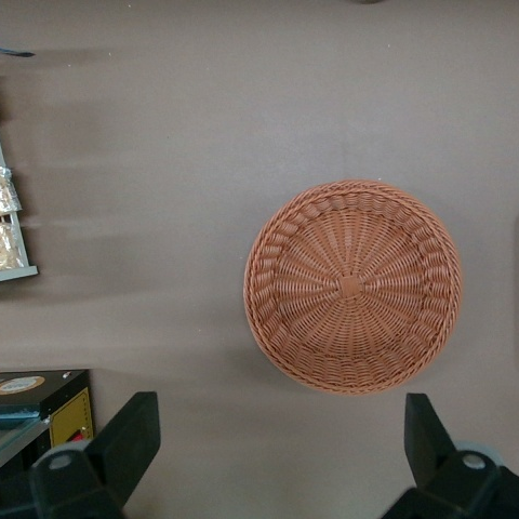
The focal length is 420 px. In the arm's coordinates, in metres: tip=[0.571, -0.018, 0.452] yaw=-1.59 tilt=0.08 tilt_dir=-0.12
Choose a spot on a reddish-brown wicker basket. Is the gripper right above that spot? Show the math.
Reddish-brown wicker basket: pixel (353, 283)
Spot straight below the gripper: (303, 276)
Offset right in the picture: about 0.070 m
Offset up in the picture: about -0.012 m
Picture right, in the arm's axes = (cos(yaw), sin(yaw)) = (cos(-1.59), sin(-1.59)) = (-0.019, -1.000)
Picture up, in the arm's axes = (-sin(yaw), cos(yaw)) = (1.000, -0.019)
Move = offset right * picture right + offset up * picture up = 0.070 * (-0.019, -1.000) + (-0.012) * (1.000, -0.019) = (-0.013, -0.070) m
Goal = tip + move = (0.571, -0.018) + (-0.013, -0.070) = (0.558, -0.088) m
Distance to move = sqrt((-0.013)^2 + (-0.070)^2) = 0.071 m
Lined up (within 0.02 m)? 0.071 >= 0.02, so no
